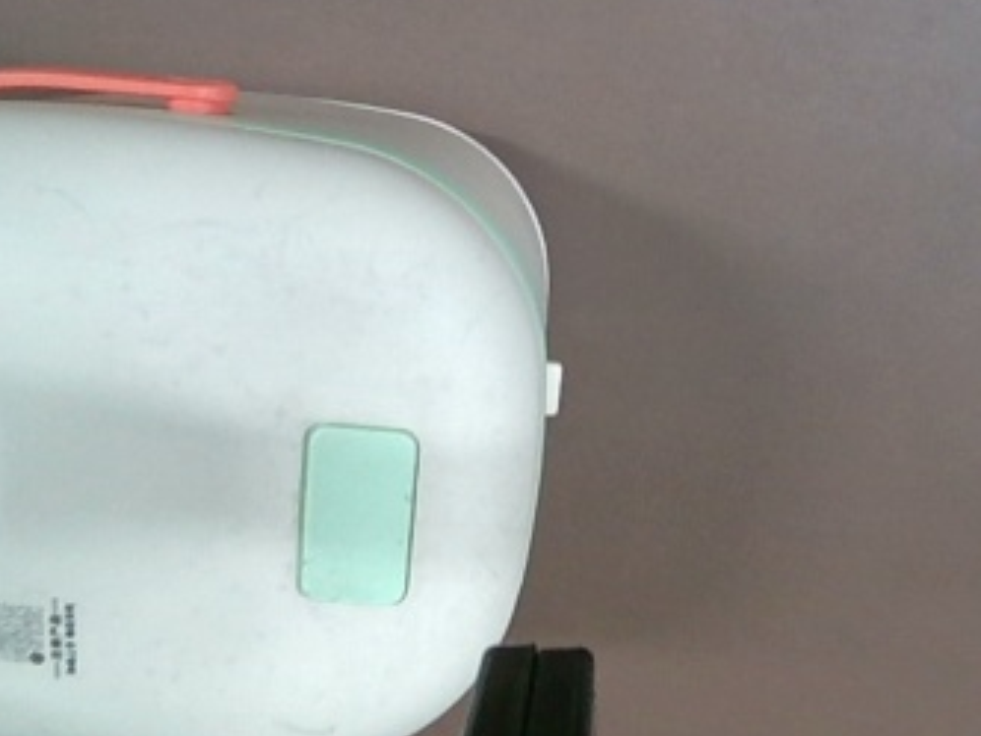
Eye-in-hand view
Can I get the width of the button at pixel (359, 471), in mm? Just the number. 25
